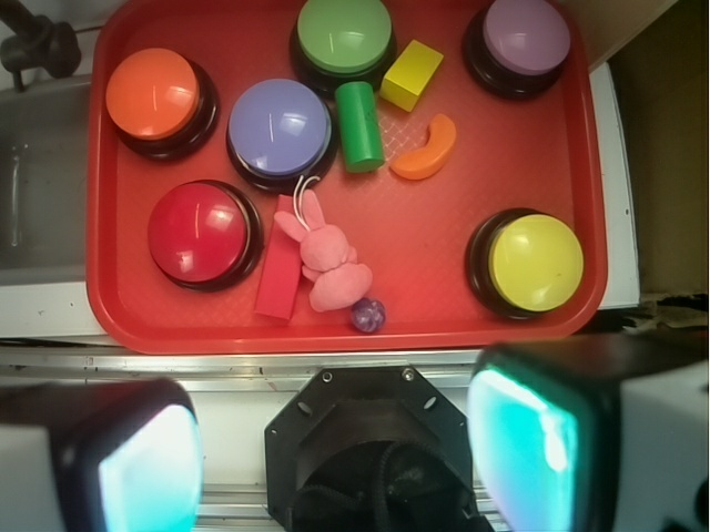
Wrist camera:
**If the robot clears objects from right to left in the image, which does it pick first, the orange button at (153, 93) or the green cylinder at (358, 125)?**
the green cylinder

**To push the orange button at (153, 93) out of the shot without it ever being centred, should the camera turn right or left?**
right

